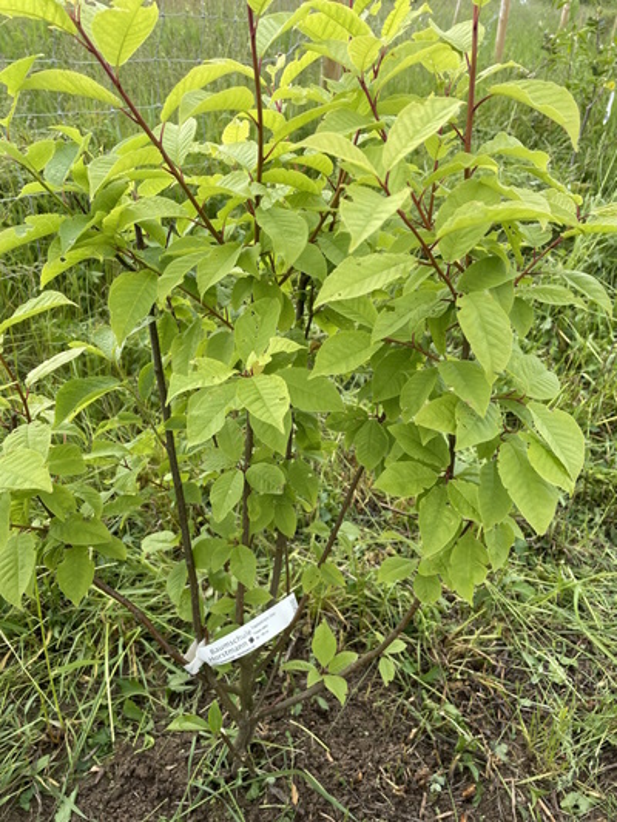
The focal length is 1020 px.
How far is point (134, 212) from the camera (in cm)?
86.1
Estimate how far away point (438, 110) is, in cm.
75.2
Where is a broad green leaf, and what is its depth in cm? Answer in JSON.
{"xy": [71, 85], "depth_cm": 82.3}
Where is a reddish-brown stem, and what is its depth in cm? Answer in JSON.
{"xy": [147, 128], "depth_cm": 81.5}
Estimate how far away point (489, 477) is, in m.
0.94
